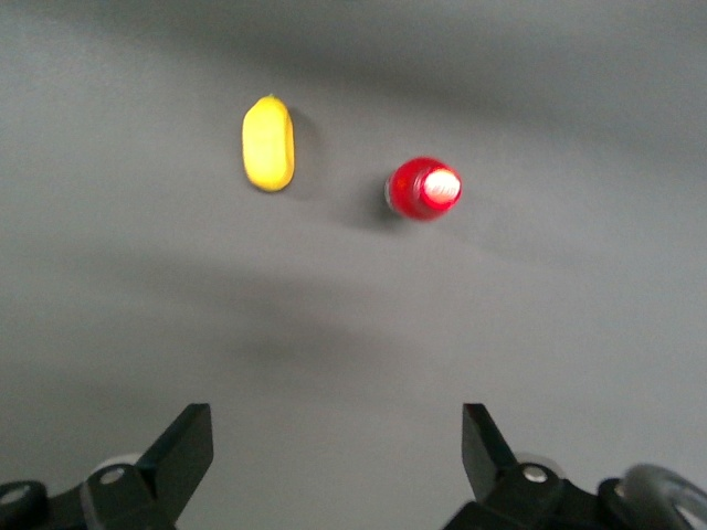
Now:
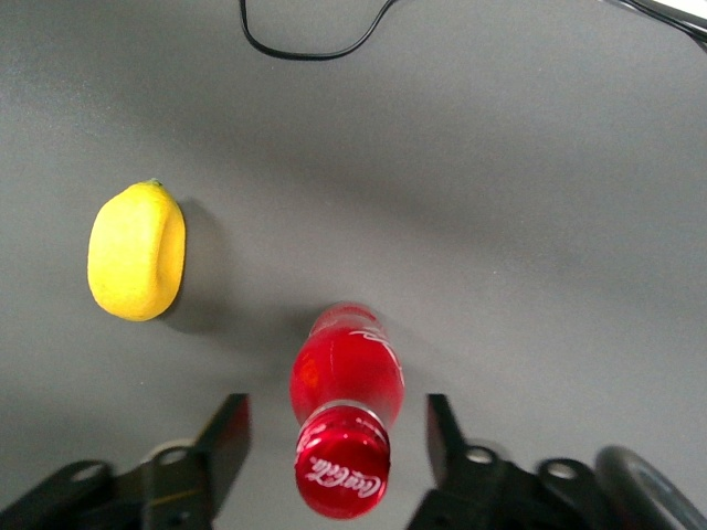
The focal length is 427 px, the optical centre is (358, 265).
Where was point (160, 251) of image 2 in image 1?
[286, 139]
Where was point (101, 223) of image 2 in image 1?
[248, 124]
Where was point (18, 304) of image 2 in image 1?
[187, 194]
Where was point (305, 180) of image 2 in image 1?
[367, 85]
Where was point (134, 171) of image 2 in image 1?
[250, 93]
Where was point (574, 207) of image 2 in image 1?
[557, 81]
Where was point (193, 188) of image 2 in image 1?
[291, 100]
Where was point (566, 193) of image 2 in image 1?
[550, 72]
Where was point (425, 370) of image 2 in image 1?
[461, 208]
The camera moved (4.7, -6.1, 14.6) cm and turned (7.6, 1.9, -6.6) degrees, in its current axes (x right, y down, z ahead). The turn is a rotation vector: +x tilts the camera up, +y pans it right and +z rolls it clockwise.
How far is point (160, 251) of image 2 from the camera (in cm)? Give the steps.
Same point in image 1: (286, 139)
Lens distortion: small
Corrected for the turn = (286, 139) rotated by (-7.6, -1.9, 6.6) degrees = (285, 190)
Shift in x = 285 - 160 = 125 px
Pixels from centre = 285 - 358 = -73 px
Depth = (focal length * move right - pixels from centre * move ahead) / shift = (427 * 4.7 - (-73) * 14.6) / 125 = (2006.9 - (-1065.8)) / 125 = 3072.7 / 125 = 24.6 cm
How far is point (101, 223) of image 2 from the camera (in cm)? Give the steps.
Same point in image 1: (248, 124)
Lens distortion: small
Corrected for the turn = (248, 124) rotated by (-7.6, -1.9, 6.6) degrees = (250, 171)
Shift in x = 250 - 101 = 149 px
Pixels from centre = 250 - 358 = -108 px
Depth = (focal length * move right - pixels from centre * move ahead) / shift = (427 * 4.7 - (-108) * 14.6) / 149 = (2006.9 - (-1576.8)) / 149 = 3583.7 / 149 = 24.1 cm
